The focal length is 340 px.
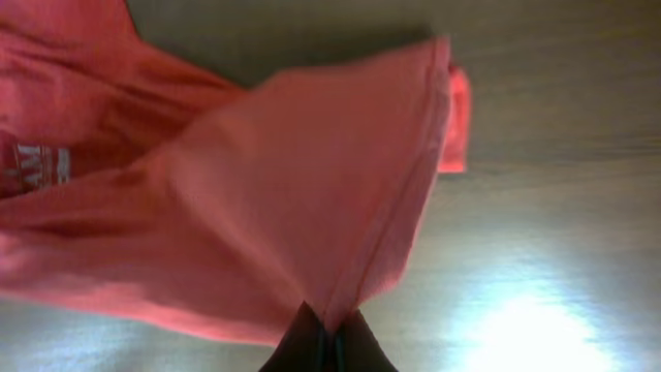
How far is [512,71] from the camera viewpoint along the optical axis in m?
0.374

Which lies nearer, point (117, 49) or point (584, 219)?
point (584, 219)

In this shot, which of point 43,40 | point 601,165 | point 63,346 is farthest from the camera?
point 63,346

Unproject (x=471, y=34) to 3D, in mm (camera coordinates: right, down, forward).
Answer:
(163, -170, 378)

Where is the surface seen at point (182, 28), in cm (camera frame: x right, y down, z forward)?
(-18.1, -19.4, 41.3)

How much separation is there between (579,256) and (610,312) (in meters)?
0.071

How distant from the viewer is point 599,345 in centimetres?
37.4

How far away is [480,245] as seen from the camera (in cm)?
38.4

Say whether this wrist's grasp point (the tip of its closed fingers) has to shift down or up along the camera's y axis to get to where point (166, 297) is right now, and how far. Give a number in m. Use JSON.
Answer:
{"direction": "down", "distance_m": 0.096}

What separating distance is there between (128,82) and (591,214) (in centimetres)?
56.6

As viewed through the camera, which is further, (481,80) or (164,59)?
(164,59)

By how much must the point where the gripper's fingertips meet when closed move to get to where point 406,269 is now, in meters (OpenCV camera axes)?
(0.093, 0.064, 0.299)

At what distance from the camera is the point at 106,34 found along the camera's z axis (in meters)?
0.414

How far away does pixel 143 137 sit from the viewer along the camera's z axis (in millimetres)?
413

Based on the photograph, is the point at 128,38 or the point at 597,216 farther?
the point at 128,38

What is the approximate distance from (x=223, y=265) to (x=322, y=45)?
11.11 inches

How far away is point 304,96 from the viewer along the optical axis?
0.392 meters

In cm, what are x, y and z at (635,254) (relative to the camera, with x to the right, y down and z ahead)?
(34.0, 7.7, 36.7)

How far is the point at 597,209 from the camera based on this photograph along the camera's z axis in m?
0.369

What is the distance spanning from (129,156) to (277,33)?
0.237m

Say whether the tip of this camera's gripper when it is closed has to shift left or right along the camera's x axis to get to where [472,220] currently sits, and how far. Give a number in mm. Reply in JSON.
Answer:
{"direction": "right", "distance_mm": 167}

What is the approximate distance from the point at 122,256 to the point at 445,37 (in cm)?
45.4

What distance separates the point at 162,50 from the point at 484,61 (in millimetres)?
388

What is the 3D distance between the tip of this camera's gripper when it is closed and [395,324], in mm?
340

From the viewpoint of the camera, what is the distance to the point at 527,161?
37.5cm

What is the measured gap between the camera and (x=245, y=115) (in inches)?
15.53

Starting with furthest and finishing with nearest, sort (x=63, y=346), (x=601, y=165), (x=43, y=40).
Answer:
1. (x=63, y=346)
2. (x=43, y=40)
3. (x=601, y=165)
